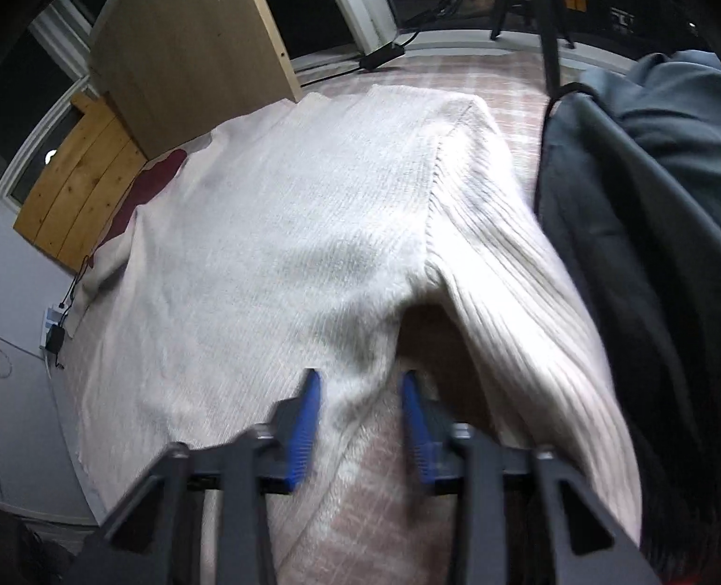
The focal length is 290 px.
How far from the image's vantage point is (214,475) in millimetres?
58

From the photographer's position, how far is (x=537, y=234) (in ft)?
0.335

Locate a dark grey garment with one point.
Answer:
(641,223)

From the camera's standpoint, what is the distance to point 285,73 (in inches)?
11.42

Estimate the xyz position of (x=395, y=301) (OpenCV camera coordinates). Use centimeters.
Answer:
(1.5, 0.4, 12.6)

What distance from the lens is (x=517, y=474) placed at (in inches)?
2.41

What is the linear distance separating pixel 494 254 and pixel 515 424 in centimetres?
6.9

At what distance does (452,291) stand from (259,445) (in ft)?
0.279

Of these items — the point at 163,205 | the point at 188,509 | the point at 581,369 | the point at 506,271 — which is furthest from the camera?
the point at 163,205

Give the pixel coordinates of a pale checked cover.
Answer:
(500,78)

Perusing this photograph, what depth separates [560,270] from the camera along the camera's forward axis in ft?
0.299

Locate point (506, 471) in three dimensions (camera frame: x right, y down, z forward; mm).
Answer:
(41, 50, 62)

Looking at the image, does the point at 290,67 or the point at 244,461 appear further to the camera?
the point at 290,67

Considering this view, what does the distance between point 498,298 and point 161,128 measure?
672mm

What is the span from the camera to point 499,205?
4.63 inches

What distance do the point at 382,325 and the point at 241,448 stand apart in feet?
0.265

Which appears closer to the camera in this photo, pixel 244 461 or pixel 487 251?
pixel 244 461

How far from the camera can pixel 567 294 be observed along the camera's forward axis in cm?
8.6

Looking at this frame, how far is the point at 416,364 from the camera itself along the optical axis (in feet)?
0.417
